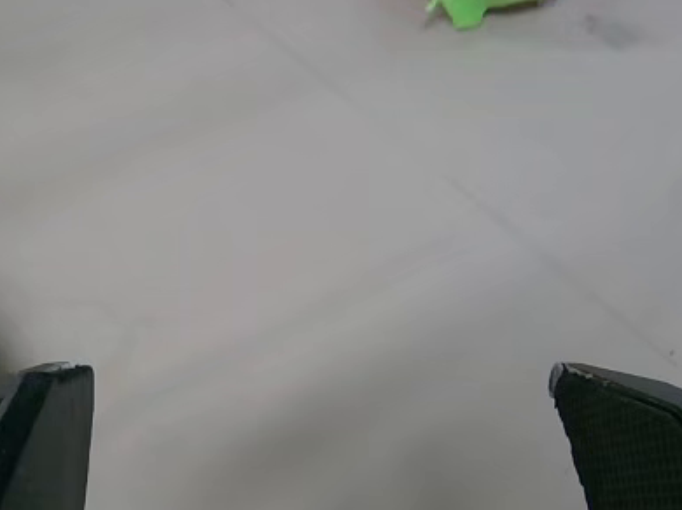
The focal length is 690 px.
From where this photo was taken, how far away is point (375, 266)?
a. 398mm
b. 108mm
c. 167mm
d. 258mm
d
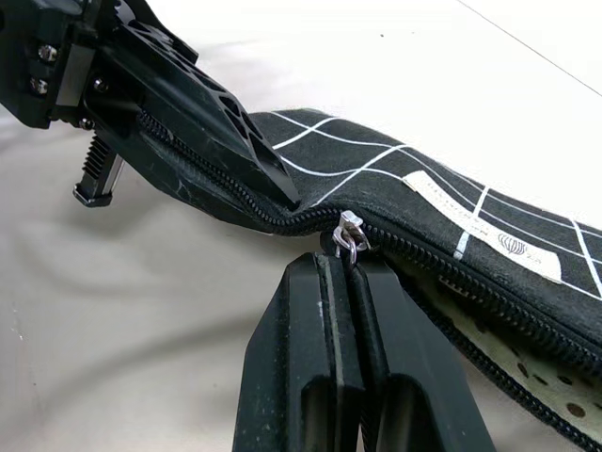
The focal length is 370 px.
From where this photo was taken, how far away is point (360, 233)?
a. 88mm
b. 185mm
a
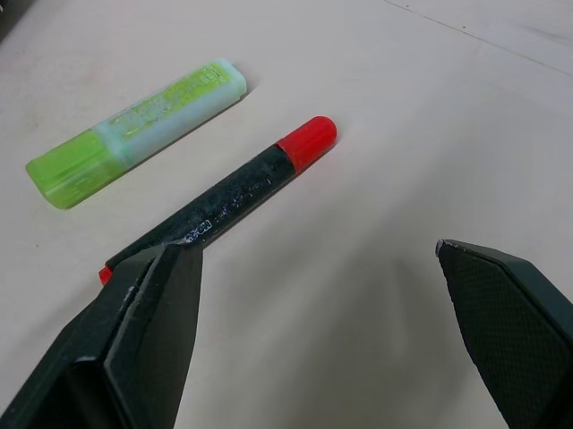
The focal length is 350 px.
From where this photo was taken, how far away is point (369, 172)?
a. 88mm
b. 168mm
b
